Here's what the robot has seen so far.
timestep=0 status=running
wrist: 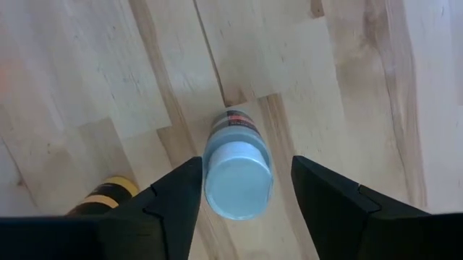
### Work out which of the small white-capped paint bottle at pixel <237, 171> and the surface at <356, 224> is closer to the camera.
the surface at <356, 224>

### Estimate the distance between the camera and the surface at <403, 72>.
approximately 0.177 meters

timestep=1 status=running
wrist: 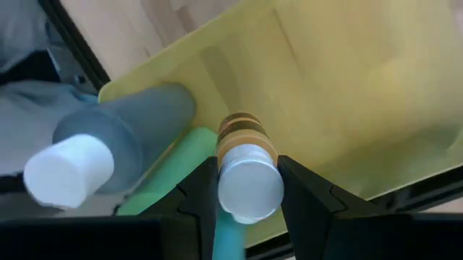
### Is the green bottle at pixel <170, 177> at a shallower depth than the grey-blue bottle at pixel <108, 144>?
nope

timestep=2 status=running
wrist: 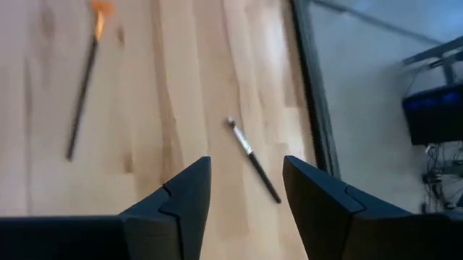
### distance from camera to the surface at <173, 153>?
approximately 0.270 meters

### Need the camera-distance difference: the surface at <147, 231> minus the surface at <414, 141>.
approximately -2.131 meters

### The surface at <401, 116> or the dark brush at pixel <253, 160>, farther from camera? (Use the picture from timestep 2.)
the surface at <401, 116>

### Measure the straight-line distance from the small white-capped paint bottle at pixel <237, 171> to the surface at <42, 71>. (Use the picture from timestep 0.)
approximately 0.176 meters

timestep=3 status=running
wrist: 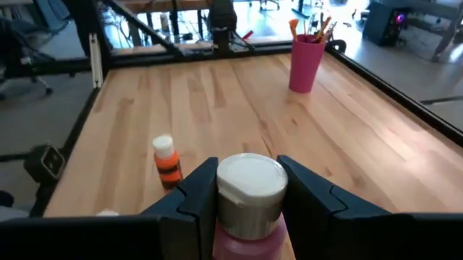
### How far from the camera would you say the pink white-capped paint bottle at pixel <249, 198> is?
approximately 0.079 meters

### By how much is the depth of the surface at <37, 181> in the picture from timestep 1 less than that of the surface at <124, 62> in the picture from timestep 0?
0.077 meters

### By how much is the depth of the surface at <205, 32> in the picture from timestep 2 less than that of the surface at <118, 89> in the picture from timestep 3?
0.309 meters

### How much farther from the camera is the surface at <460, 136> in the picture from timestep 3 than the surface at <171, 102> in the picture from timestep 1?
0.255 meters

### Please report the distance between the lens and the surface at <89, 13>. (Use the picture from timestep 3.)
approximately 0.621 meters

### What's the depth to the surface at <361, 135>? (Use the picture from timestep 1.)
approximately 0.244 meters

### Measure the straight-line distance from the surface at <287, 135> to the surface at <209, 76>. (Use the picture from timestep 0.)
approximately 0.076 meters

